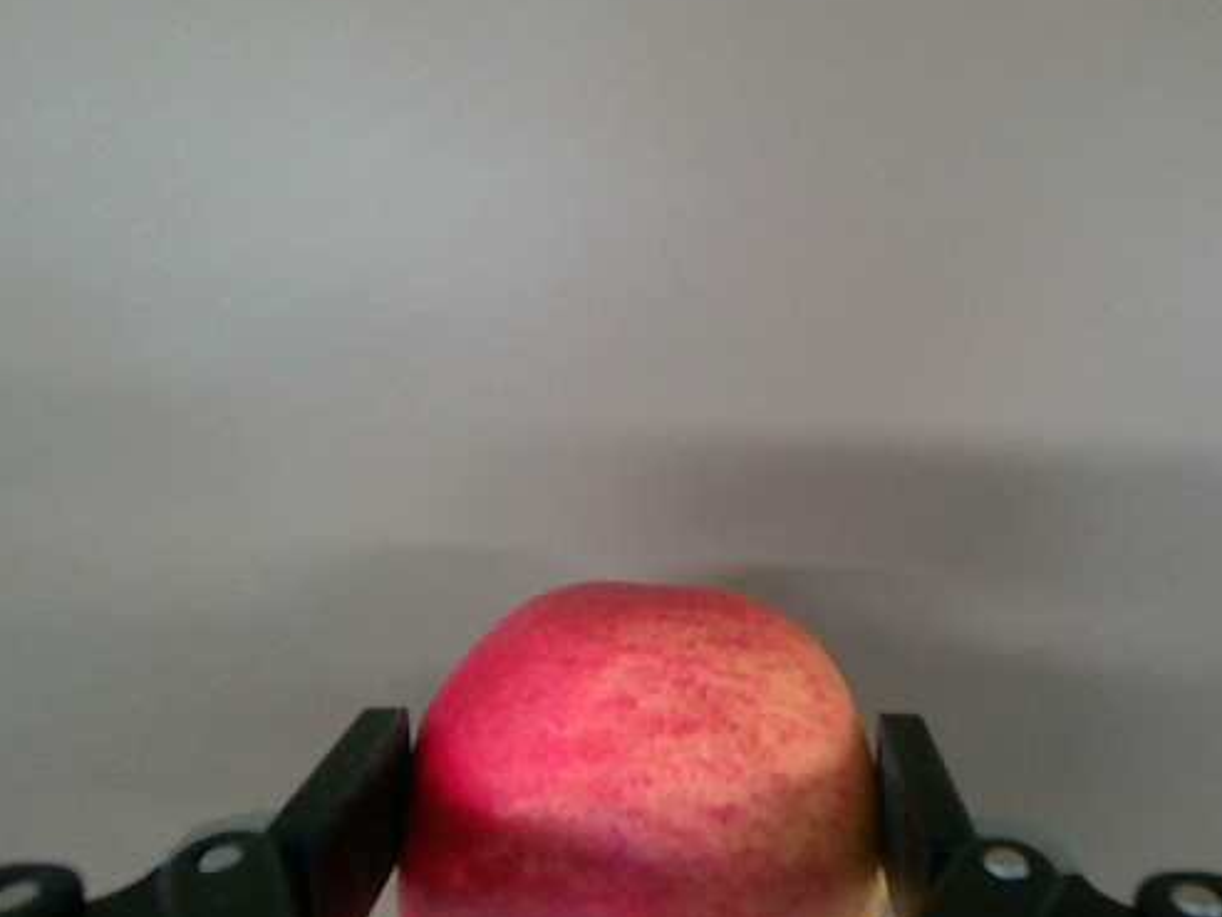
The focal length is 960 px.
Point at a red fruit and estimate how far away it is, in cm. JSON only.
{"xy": [643, 816], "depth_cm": 12.7}
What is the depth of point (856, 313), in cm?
22.6
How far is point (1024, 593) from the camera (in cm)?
23.0
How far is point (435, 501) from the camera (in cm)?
23.0
